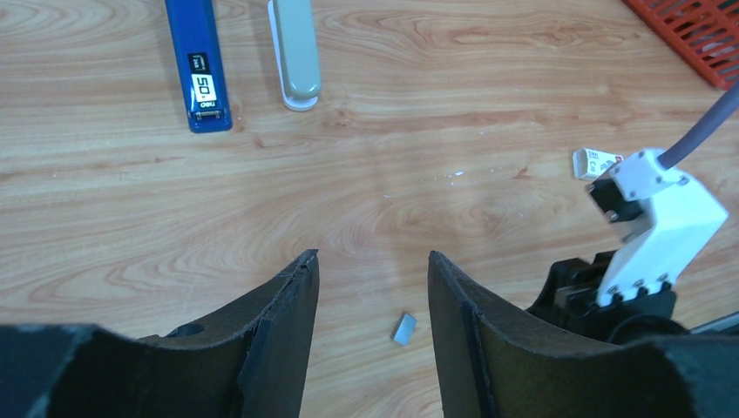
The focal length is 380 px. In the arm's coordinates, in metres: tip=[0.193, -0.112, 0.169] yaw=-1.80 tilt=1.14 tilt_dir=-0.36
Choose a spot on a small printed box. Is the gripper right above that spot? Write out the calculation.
Small printed box: at (591, 160)
Spot straight below the gripper: (314, 278)
Error right in the image ≈ 0.286 m
Error up in the image ≈ 0.131 m
Image right, in the arm's axes = (cos(yaw), sin(yaw)) = (cos(-1.80), sin(-1.80)) = (-0.227, -0.974)
Image up, in the arm's axes = (-sin(yaw), cos(yaw)) = (0.974, -0.227)
Move = error right * image right + error up * image up = 0.286 * (-0.227, -0.974) + 0.131 * (0.974, -0.227) = (0.063, -0.308) m
Goal = tip + move = (0.193, -0.112) + (0.063, -0.308) = (0.256, -0.420) m
Distance to move = sqrt(0.063^2 + (-0.308)^2) = 0.314 m
Lined up (within 0.02 m)? 0.314 >= 0.02, so no
